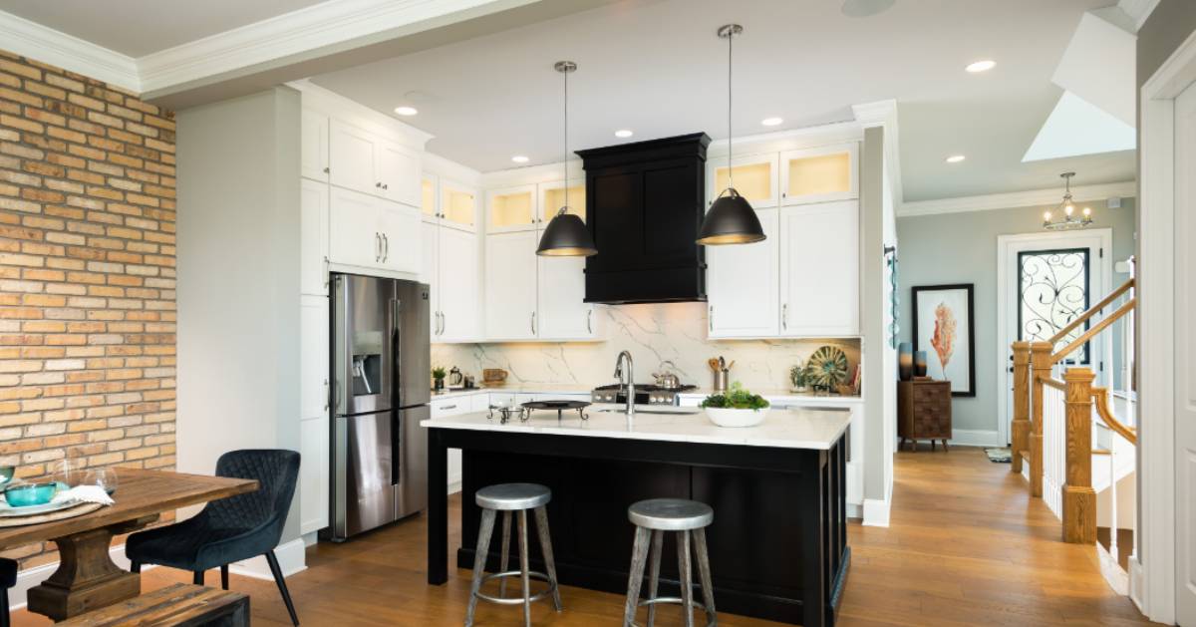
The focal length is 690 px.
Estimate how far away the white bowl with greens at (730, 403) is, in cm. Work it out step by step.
Edge pixels: (700, 405), (769, 405)
Physical span ≈ 31.7 cm
Apparent span = 769 − 700 = 69 px
Depth = focal length × physical span / apparent span = 690 × 31.7 / 69 = 317.0 cm
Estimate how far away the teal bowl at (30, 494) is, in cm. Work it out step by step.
Edge pixels: (4, 495), (57, 491)
Physical span ≈ 17.5 cm
Apparent span = √((57 − 4)² + (495 − 491)²) = 53 px
Depth = focal length × physical span / apparent span = 690 × 17.5 / 53 = 227.8 cm
